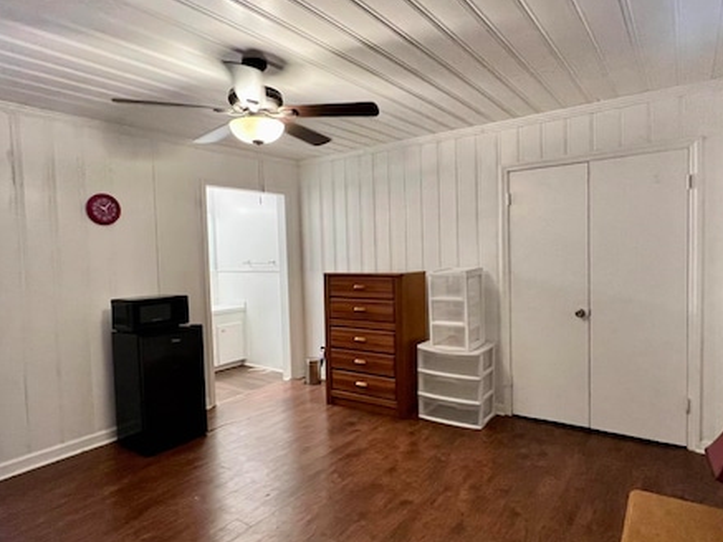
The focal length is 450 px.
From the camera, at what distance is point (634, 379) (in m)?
3.10

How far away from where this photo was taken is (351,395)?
4140 mm

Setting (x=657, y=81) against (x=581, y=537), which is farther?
(x=657, y=81)

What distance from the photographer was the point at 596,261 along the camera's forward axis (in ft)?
10.6

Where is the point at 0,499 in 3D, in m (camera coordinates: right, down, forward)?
(-2.11, 1.35, 2.81)

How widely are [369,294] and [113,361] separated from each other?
2086mm

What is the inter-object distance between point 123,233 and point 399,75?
2531 millimetres

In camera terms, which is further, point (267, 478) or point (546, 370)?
point (546, 370)

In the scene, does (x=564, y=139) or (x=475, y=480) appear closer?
(x=475, y=480)

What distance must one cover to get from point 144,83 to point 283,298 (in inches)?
106

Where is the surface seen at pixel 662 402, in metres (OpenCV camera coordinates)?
(2.14, 0.93, 3.00)

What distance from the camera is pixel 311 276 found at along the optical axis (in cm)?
512

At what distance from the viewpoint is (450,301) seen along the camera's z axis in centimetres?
370

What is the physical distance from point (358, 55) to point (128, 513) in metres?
2.79

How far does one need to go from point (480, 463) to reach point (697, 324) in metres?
1.73

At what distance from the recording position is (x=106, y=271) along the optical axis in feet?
12.0

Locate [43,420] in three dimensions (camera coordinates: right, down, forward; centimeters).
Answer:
(-219, 105, 330)

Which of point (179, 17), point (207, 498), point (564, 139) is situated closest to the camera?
point (179, 17)

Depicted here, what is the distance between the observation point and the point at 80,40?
7.33ft

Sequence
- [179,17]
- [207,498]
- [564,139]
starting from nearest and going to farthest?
[179,17], [207,498], [564,139]

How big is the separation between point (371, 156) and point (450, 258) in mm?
1352

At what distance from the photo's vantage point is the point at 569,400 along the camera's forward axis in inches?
134

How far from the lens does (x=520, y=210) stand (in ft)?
11.8
